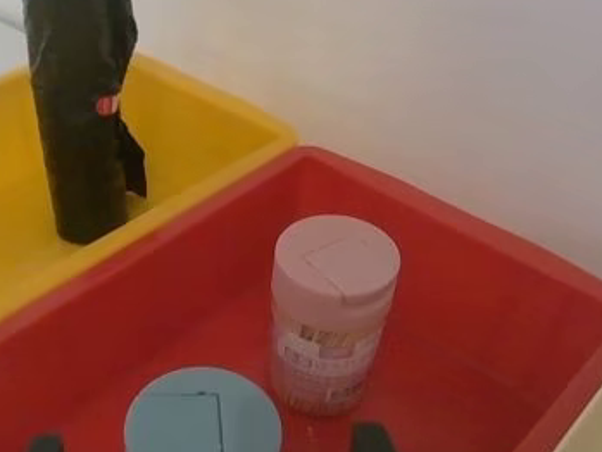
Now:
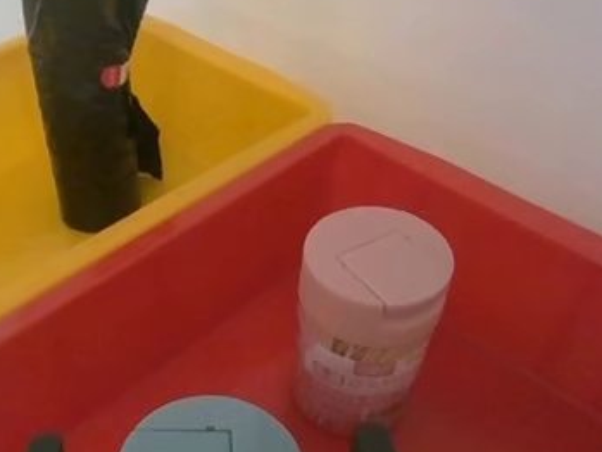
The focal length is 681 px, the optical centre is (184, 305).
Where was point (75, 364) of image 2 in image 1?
[78, 354]
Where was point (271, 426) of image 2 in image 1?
[251, 390]
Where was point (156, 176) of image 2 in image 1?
[140, 194]
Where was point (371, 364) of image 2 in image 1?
[334, 348]
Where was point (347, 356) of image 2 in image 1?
[313, 340]
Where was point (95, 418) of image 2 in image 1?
[94, 404]
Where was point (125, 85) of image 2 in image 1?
[116, 113]
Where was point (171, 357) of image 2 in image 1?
[159, 351]
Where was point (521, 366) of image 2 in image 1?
[463, 353]
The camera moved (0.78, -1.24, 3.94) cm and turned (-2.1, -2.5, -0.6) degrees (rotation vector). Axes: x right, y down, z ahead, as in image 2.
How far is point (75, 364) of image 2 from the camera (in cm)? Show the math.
Match in image 1: (78, 354)
Lens distortion: small
With the camera's turn undone = (78, 354) rotated by (2.1, 2.5, 0.6) degrees = (108, 328)
Parallax in y = 328 - 364 = -36 px
Pixels from centre = 328 - 305 = 23 px
Depth = (focal length * move down - pixels from centre * move ahead) / parallax = (681 * (-1.24) - 23 * 3.94) / (-36) = (-844.44 - 90.62) / (-36) = -935.06 / (-36) = 26.0 cm
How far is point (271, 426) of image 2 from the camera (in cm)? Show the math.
Match in image 1: (251, 390)
Lens distortion: small
With the camera's turn undone = (251, 390) rotated by (2.1, 2.5, 0.6) degrees = (280, 366)
Parallax in y = 366 - 426 = -60 px
Pixels from centre = 366 - 305 = 61 px
Depth = (focal length * move down - pixels from centre * move ahead) / parallax = (681 * (-1.24) - 61 * 3.94) / (-60) = (-844.44 - 240.34) / (-60) = -1084.78 / (-60) = 18.1 cm
